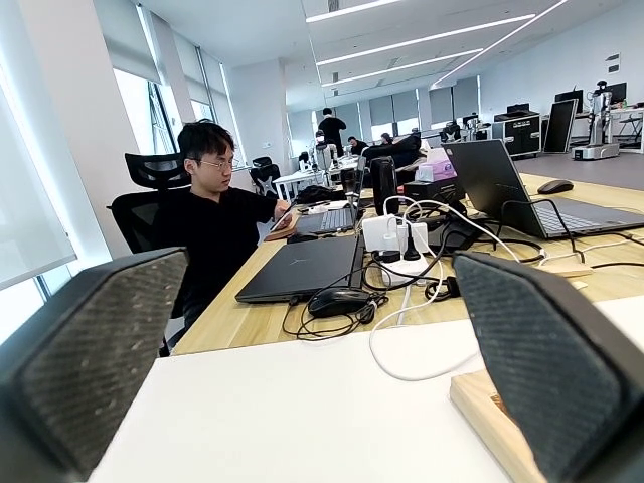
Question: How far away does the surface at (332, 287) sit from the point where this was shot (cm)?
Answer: It's roughly 58.6 cm from the lens.

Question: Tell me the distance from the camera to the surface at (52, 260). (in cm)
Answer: About 133.9 cm from the camera.

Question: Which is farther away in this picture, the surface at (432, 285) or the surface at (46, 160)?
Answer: The surface at (46, 160) is further away.

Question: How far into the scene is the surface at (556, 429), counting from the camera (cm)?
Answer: Roughly 5.4 cm.

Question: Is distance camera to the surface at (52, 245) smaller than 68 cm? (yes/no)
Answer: no

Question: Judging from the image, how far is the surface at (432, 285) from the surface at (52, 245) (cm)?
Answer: About 159.4 cm apart.

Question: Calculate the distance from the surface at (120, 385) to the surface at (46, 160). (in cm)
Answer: About 159.3 cm.

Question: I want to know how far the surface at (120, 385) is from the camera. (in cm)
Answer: It's 6.5 cm away.

